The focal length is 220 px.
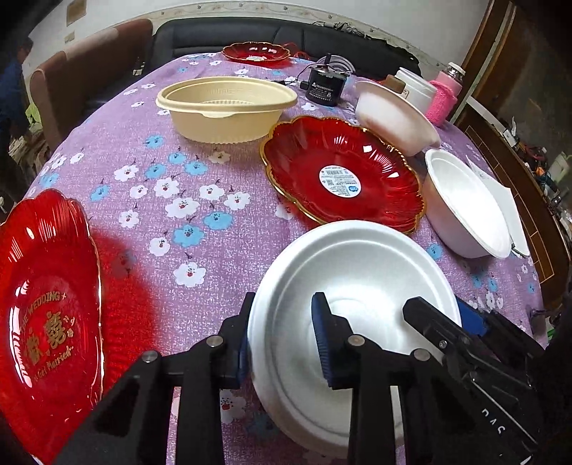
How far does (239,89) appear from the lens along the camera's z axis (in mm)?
228

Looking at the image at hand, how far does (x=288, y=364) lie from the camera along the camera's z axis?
3.96 inches

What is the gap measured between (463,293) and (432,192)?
0.360 ft

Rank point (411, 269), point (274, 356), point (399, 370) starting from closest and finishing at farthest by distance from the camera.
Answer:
point (399, 370)
point (274, 356)
point (411, 269)

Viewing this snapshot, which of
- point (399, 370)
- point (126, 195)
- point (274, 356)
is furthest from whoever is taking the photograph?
point (126, 195)

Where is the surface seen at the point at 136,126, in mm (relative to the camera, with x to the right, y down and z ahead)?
(-183, -141, 197)

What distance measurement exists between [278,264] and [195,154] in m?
0.152

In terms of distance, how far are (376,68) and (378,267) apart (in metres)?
1.462

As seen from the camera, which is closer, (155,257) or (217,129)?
(155,257)

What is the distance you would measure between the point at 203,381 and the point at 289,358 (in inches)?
2.26

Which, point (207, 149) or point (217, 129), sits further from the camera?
point (207, 149)

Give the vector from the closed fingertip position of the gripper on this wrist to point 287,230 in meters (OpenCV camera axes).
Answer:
(0.002, -0.042, 0.034)

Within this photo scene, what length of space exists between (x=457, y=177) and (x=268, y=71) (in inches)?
15.42

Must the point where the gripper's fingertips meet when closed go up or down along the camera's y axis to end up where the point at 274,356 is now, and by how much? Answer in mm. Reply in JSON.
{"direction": "down", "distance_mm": 20}

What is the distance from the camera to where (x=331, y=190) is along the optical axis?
0.196 metres

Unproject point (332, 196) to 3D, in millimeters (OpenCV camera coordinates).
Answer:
(42, -40, 192)

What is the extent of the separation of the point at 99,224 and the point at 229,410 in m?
0.169

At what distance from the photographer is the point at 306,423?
71 millimetres

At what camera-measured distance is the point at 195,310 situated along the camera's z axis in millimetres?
123

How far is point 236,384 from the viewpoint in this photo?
0.065 meters

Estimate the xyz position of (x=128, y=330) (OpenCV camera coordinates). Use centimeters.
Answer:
(-10.0, 5.7, 10.5)

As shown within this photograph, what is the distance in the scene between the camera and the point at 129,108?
0.215 m

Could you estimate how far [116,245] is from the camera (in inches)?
5.12

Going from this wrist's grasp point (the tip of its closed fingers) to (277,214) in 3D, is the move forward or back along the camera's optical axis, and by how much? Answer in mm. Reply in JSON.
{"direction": "forward", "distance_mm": 40}

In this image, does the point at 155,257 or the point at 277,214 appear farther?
the point at 277,214

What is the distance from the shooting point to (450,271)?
17.7 centimetres

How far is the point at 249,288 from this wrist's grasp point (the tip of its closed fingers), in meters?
0.024
